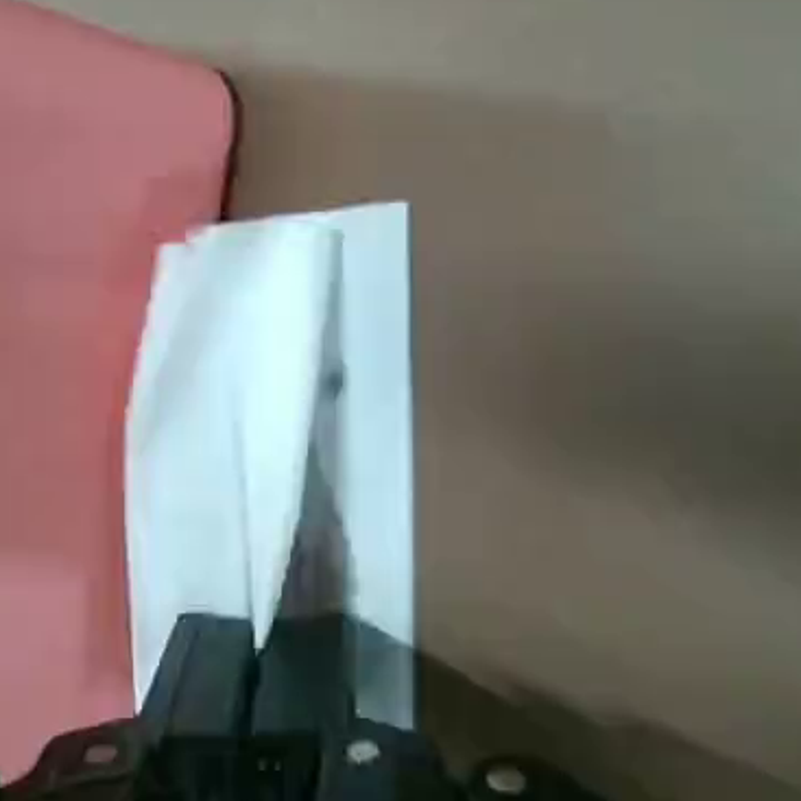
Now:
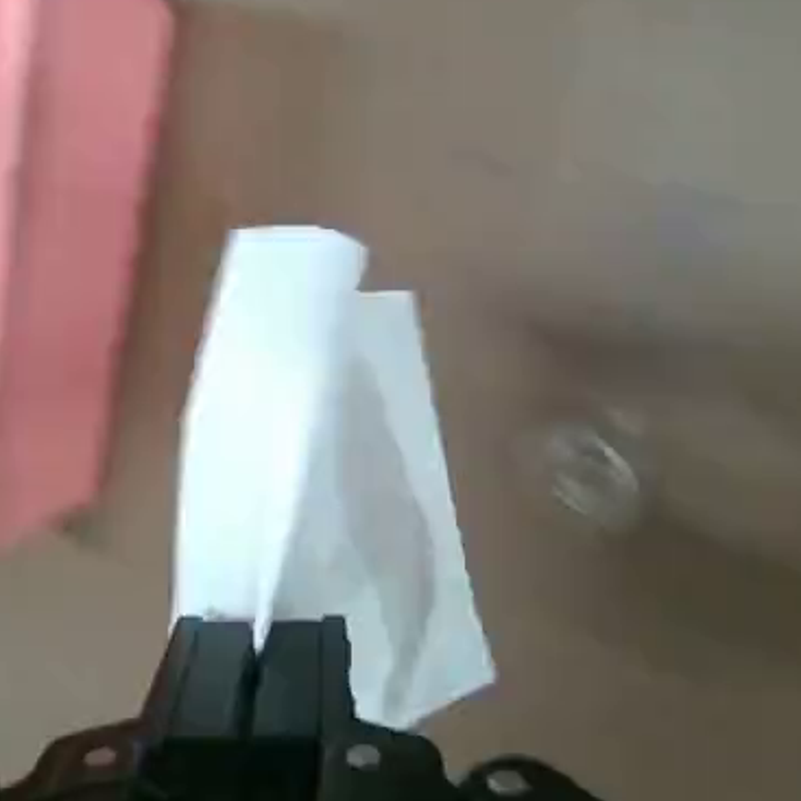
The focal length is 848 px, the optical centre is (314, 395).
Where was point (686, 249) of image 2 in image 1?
out of view
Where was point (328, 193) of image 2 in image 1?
[631, 630]
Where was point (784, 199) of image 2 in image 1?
out of view
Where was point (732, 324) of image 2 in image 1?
out of view
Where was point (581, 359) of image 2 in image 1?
out of view
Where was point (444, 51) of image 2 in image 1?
out of view
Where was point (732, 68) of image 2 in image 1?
out of view
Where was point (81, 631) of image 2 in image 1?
out of view
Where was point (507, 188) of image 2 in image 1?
out of view
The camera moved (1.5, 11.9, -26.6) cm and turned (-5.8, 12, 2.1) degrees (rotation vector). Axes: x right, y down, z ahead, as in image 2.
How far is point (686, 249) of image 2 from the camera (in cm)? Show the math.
Match in image 1: out of view, so can't triangulate
Depth ≈ 32.9 cm
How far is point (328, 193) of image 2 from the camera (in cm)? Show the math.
Match in image 1: (631, 630)
Lens distortion: small
With the camera's turn undone = (631, 630) rotated by (5.8, -12, -2.1) degrees = (442, 522)
Disparity in y = 522 − 193 = 329 px
Pixels from centre = 522 − 395 = 127 px
Depth = (focal length × move down − pixels from centre × move ahead) / disparity = (848 × 11.9 − 127 × (-26.6)) / 329 = (10091.2 − (-3378.2)) / 329 = 13469.4 / 329 = 40.9 cm
